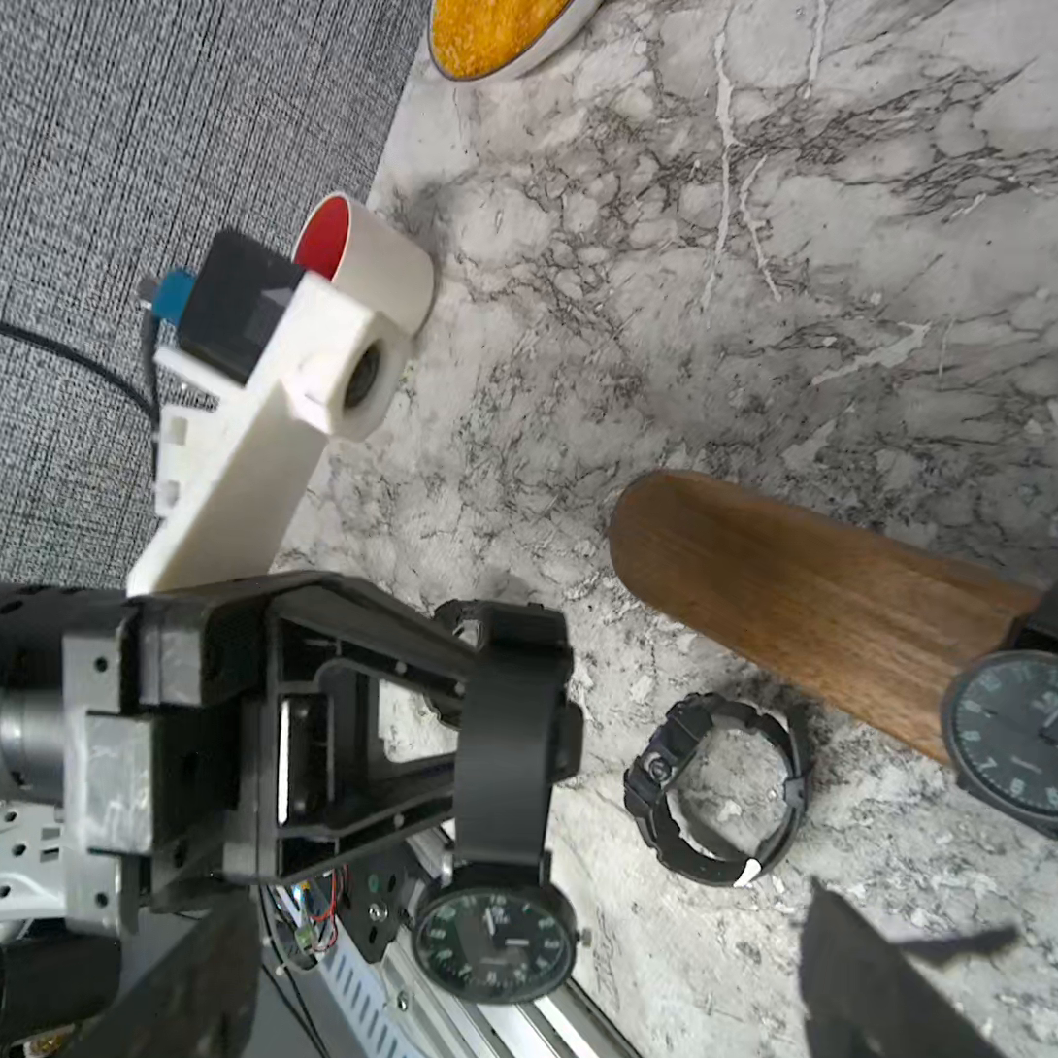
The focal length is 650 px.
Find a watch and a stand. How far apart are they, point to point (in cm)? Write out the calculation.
Watch: pixel (493, 942), depth ~ 16.7 cm
Stand: pixel (833, 625), depth ~ 19.6 cm
Difference across the image ~ 12.5 cm
Depth difference = 19.6 - 16.7 = 2.9 cm
Total distance = sqrt(difference across the image**2 + depth difference**2) = sqrt(12.5**2 + 2.9**2) = 12.8 cm
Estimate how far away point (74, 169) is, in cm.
53.8
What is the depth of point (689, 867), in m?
0.275
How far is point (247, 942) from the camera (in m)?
0.095
